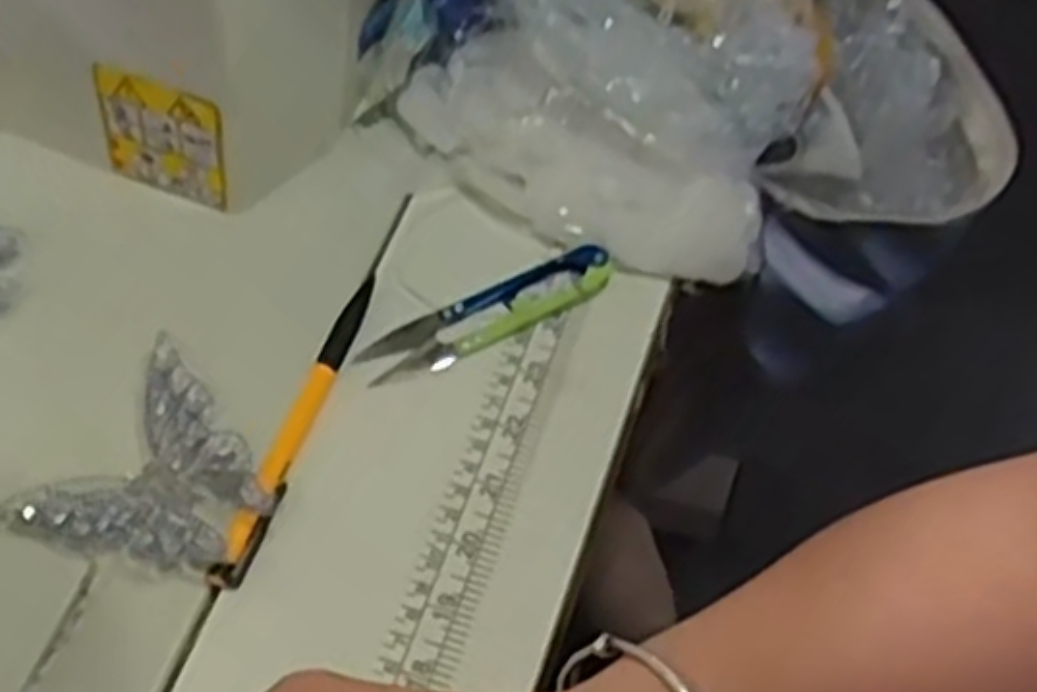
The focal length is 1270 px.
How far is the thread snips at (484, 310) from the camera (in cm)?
49.2
